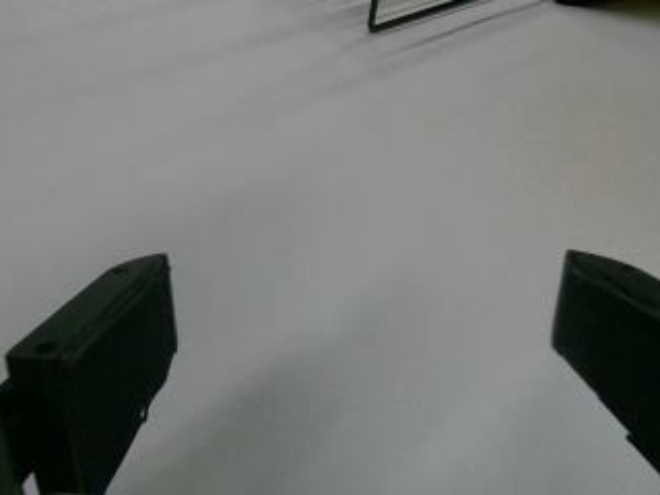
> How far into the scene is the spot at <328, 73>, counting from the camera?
25 centimetres
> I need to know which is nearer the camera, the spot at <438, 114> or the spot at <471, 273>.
The spot at <471, 273>
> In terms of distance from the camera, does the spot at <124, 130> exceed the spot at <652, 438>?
Yes
